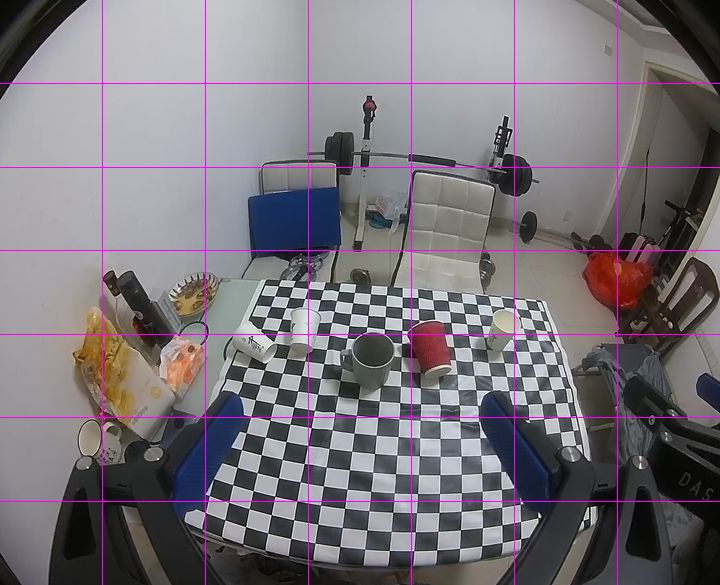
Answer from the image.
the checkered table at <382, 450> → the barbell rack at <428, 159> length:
186.6 centimeters
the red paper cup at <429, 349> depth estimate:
57.9 centimeters
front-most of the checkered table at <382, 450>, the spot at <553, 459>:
the spot at <553, 459>
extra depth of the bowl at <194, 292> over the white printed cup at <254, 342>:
16.5 centimeters
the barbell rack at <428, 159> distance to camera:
182.2 centimeters
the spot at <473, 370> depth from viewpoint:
61.3 centimeters
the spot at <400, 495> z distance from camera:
42.1 centimeters
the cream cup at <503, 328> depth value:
59.7 centimeters
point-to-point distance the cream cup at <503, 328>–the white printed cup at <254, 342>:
55.6 centimeters
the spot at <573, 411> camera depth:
51.6 centimeters
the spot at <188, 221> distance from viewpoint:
79.5 centimeters
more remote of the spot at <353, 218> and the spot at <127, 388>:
the spot at <353, 218>
